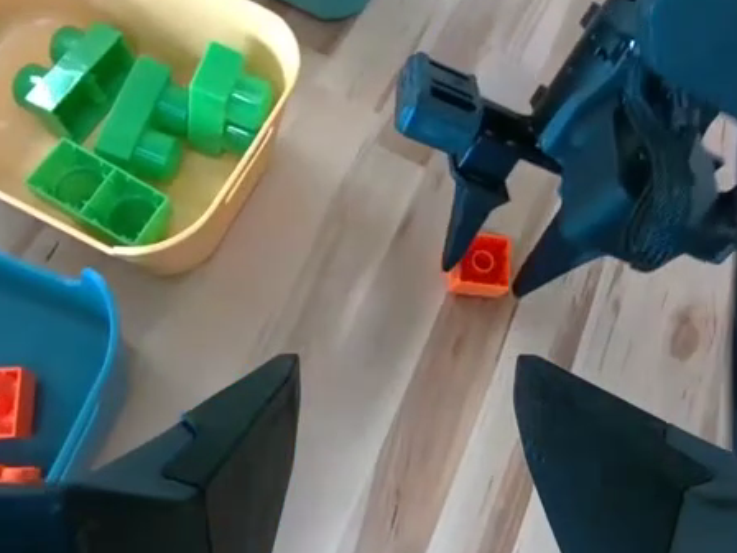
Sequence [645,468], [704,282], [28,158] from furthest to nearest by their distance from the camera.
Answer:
1. [704,282]
2. [28,158]
3. [645,468]

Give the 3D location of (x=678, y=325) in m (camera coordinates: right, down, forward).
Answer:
(0.202, 0.032, 0.344)

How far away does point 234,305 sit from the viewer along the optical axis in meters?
0.30

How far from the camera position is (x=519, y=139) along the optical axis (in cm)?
24.3

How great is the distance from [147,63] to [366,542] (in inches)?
11.30

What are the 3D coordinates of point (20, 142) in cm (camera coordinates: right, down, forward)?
(-20.2, -7.8, 30.7)

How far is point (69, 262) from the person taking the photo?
29.4cm

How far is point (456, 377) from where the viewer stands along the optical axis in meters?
0.31

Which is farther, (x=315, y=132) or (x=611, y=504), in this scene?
(x=315, y=132)

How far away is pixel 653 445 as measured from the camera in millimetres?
69

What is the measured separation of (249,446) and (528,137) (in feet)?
0.70

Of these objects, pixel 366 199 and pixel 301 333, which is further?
pixel 366 199

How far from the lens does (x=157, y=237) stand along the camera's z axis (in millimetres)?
277

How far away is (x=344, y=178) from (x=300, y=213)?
0.04 m

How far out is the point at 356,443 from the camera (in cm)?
28.9

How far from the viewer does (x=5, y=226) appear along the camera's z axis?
0.29 metres

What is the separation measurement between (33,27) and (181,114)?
12.3 centimetres
